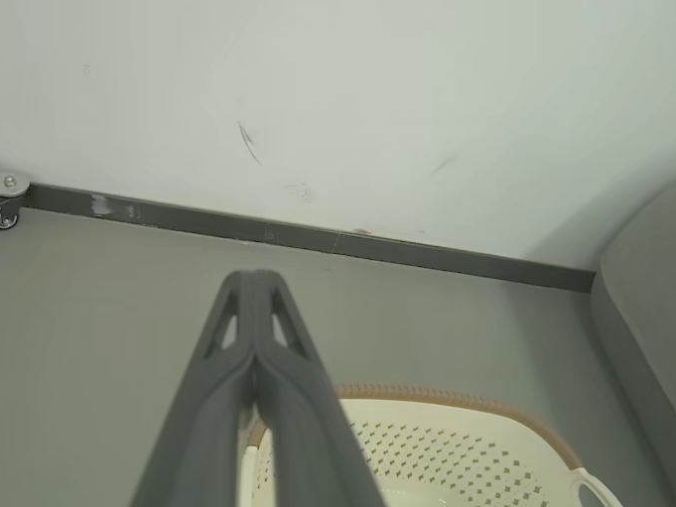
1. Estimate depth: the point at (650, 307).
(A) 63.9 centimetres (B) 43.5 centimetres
A
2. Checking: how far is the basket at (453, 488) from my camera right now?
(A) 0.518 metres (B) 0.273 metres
A
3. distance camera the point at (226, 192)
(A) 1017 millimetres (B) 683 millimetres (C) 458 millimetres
B
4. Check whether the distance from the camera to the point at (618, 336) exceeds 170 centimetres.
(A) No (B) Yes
A
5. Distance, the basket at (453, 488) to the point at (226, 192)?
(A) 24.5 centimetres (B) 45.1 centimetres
B
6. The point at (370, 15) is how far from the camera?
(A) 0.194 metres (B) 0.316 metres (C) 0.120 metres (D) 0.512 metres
D
